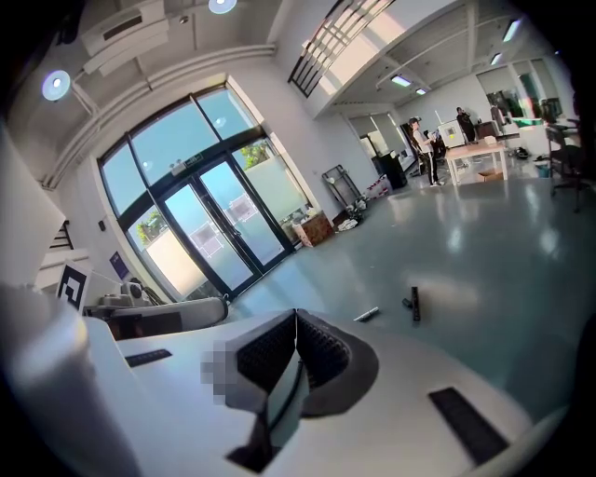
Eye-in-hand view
The depth of the surface at (308, 212) is 2.7 m.
The surface at (267, 260) sits 2.8 m from the camera.
The picture puts the surface at (271, 246) at a depth of 2.8 m.
From the look of it, the surface at (194, 236) is 2.2 m from the camera.
The picture puts the surface at (320, 248) at a depth of 2.4 m.
The actual distance between the surface at (194, 236) and the surface at (267, 260) is close to 1.5 m.
